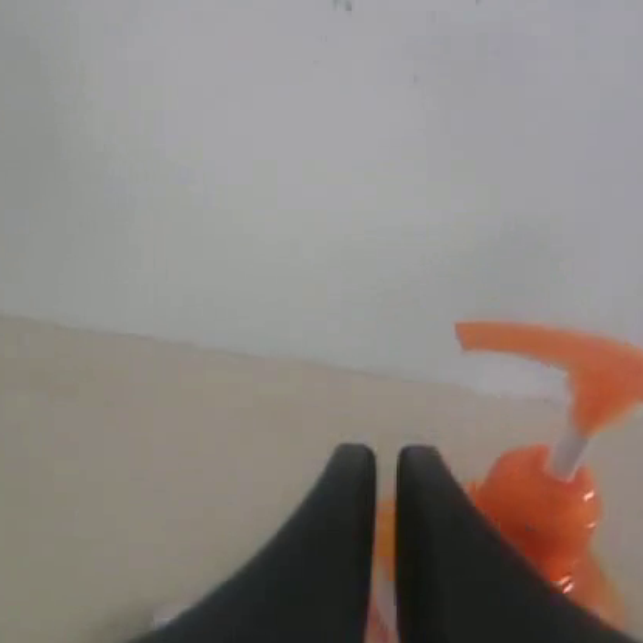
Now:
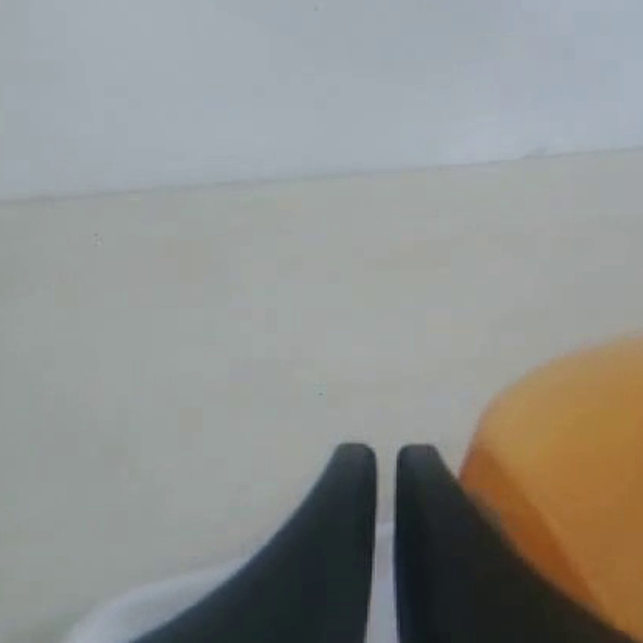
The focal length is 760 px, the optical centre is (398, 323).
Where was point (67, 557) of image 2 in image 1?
[167, 572]
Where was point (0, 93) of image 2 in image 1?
[205, 276]
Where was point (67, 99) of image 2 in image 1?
[243, 289]
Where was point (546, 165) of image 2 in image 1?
[556, 409]
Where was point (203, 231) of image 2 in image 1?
[300, 392]
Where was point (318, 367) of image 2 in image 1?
hidden
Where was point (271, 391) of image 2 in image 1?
hidden
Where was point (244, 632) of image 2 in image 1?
on the gripper
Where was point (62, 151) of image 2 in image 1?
[227, 318]
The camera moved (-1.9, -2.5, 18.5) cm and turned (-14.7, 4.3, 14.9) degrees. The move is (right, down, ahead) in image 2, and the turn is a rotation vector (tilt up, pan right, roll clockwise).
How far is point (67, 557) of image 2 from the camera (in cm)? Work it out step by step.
Match in image 1: (167, 572)
Lens distortion: small
Corrected for the turn = (167, 572) rotated by (14.7, -4.3, -14.9) degrees = (164, 429)
Parallax in y = 429 - 557 = -128 px
Pixels from centre = 429 - 323 = 106 px
Depth = (focal length × move down - pixels from centre × move ahead) / parallax = (760 × (-2.5) - 106 × 18.5) / (-128) = (-1900 - 1961) / (-128) = -3861 / (-128) = 30.2 cm
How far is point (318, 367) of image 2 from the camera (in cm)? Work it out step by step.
Match in image 1: hidden, so can't triangulate
Depth ≈ 39.0 cm
